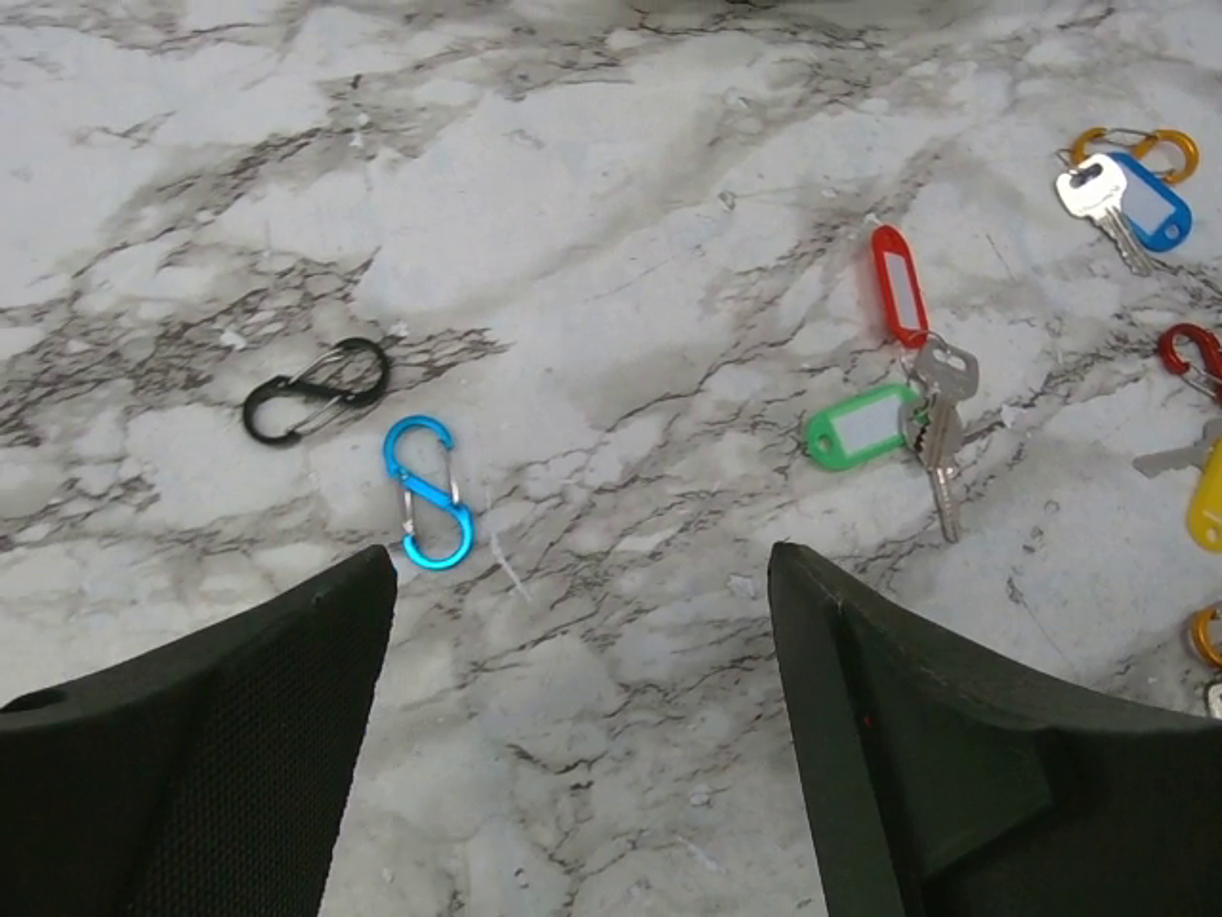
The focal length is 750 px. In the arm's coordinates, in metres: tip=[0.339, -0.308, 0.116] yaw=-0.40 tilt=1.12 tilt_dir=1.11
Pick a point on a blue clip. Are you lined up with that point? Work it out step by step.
Blue clip: at (413, 486)
Spot straight below the gripper: (559, 598)
Error right in the picture: about -0.048 m
Error up in the picture: about 0.036 m
Picture right, in the arm's axes = (cos(yaw), sin(yaw)) = (cos(-0.40), sin(-0.40)) = (0.921, -0.389)
Picture up, in the arm's axes = (-sin(yaw), cos(yaw)) = (0.389, 0.921)
Move = error right * picture right + error up * picture up = -0.048 * (0.921, -0.389) + 0.036 * (0.389, 0.921) = (-0.030, 0.052) m
New position = tip + move = (0.339, -0.308) + (-0.030, 0.052) = (0.309, -0.256) m
Distance to move = sqrt((-0.030)^2 + 0.052^2) = 0.060 m
Lined up (within 0.02 m)? 0.060 >= 0.02, so no
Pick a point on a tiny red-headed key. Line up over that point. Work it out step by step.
Tiny red-headed key: at (892, 256)
Spot straight below the gripper: (559, 598)
Error right in the picture: about 0.124 m
Error up in the picture: about 0.127 m
Picture right, in the arm's axes = (cos(yaw), sin(yaw)) = (cos(-0.40), sin(-0.40)) = (0.921, -0.389)
Picture up, in the arm's axes = (-sin(yaw), cos(yaw)) = (0.389, 0.921)
Move = error right * picture right + error up * picture up = 0.124 * (0.921, -0.389) + 0.127 * (0.389, 0.921) = (0.164, 0.069) m
New position = tip + move = (0.339, -0.308) + (0.164, 0.069) = (0.503, -0.239) m
Distance to move = sqrt(0.164^2 + 0.069^2) = 0.178 m
Lined up before the move (within 0.02 m)? 0.178 >= 0.02, so no
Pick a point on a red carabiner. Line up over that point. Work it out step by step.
Red carabiner: at (1173, 358)
Spot straight below the gripper: (559, 598)
Error right in the picture: about 0.235 m
Error up in the picture: about 0.091 m
Picture right, in the arm's axes = (cos(yaw), sin(yaw)) = (cos(-0.40), sin(-0.40)) = (0.921, -0.389)
Picture up, in the arm's axes = (-sin(yaw), cos(yaw)) = (0.389, 0.921)
Move = error right * picture right + error up * picture up = 0.235 * (0.921, -0.389) + 0.091 * (0.389, 0.921) = (0.252, -0.008) m
New position = tip + move = (0.339, -0.308) + (0.252, -0.008) = (0.591, -0.316) m
Distance to move = sqrt(0.252^2 + (-0.008)^2) = 0.252 m
Lined up before the move (within 0.02 m)? 0.252 >= 0.02, so no
